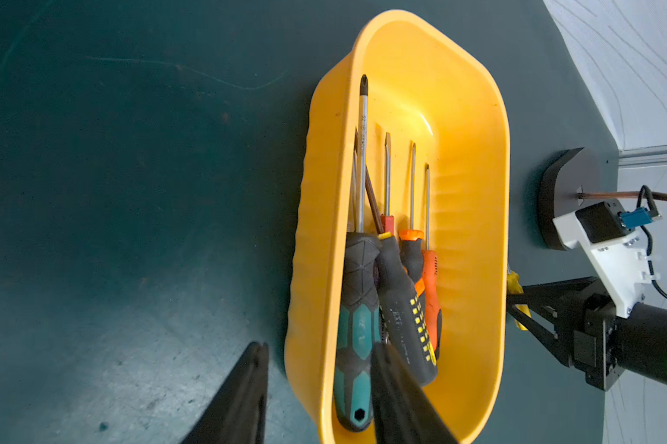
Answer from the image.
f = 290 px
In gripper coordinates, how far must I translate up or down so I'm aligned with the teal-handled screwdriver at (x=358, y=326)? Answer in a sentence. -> For the arm to point straight at the teal-handled screwdriver at (x=358, y=326), its up/down shift in the gripper's frame is 4.6 centimeters down.
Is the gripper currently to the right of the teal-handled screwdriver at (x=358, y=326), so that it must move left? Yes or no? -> no
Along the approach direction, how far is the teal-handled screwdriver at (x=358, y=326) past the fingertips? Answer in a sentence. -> The approach depth from the fingertips to the teal-handled screwdriver at (x=358, y=326) is about 5.3 centimeters.
